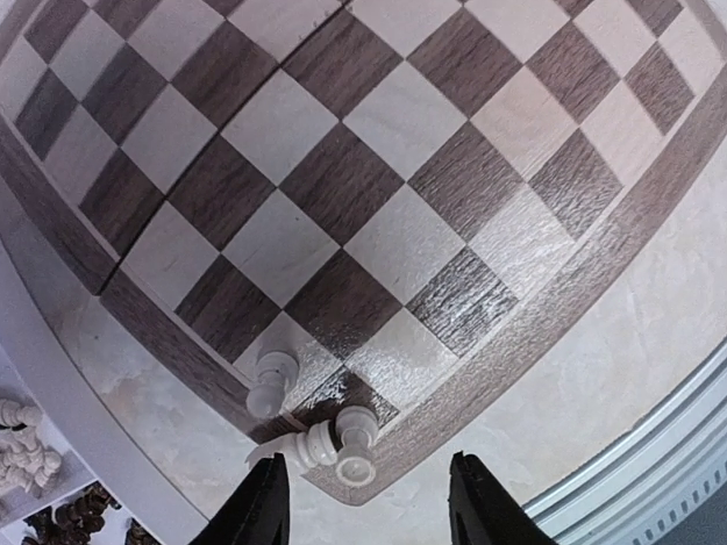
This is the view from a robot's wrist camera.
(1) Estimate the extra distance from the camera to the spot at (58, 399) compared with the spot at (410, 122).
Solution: Around 1.0 inches deeper.
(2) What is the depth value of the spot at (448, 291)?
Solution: I'd estimate 5.6 inches.
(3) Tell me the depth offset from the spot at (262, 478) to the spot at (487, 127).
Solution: 1.9 inches farther.
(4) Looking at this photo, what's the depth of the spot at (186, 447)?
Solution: About 7.3 inches.
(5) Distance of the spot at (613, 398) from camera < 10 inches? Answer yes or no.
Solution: yes
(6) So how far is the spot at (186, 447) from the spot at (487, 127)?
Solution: About 7.9 inches apart.
